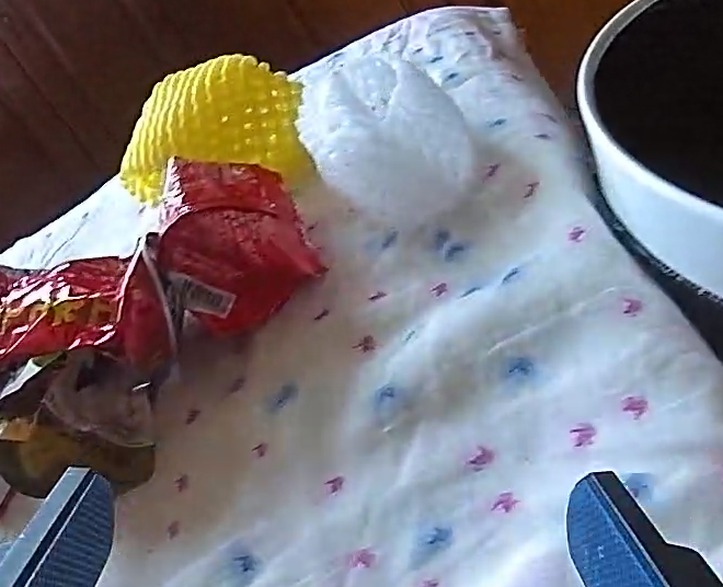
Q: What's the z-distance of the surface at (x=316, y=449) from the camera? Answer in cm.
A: Around 20.6 cm.
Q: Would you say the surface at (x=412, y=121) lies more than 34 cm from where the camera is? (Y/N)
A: N
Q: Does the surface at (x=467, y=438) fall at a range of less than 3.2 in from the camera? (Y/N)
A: N
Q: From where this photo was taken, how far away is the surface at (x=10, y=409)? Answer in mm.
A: Roughly 227 mm from the viewpoint.
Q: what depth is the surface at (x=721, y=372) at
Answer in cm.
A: Depth: 15.9 cm.
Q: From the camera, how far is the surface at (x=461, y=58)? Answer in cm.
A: Close to 33.8 cm.
